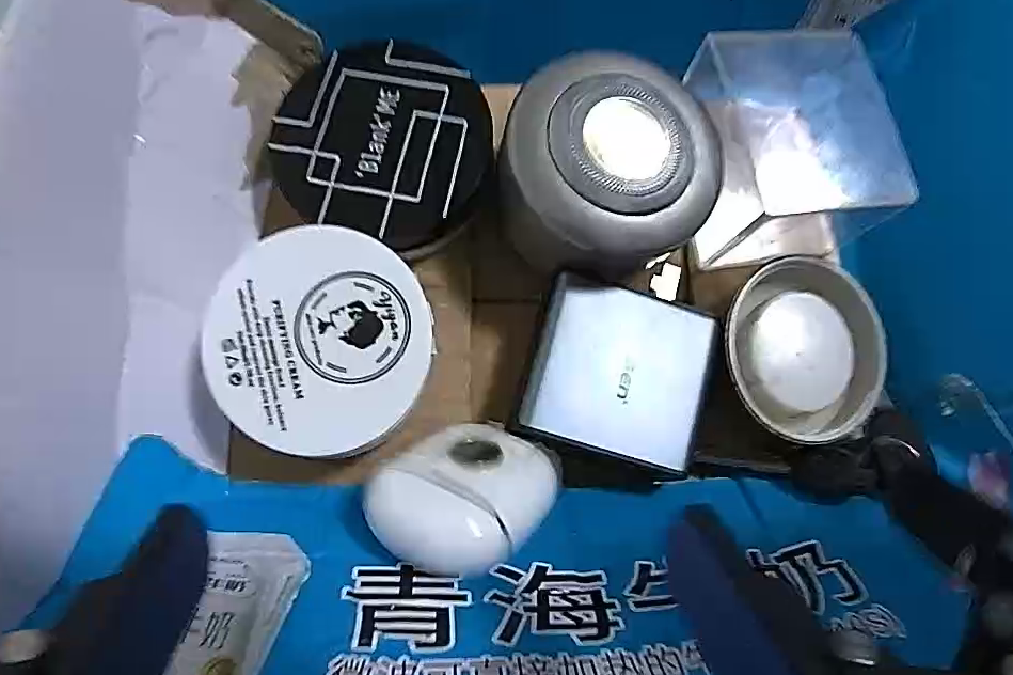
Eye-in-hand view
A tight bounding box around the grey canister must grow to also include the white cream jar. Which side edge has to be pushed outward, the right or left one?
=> Left.
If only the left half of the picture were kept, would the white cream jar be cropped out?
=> No.
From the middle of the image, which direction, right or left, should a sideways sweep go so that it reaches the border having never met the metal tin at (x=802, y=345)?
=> Left.
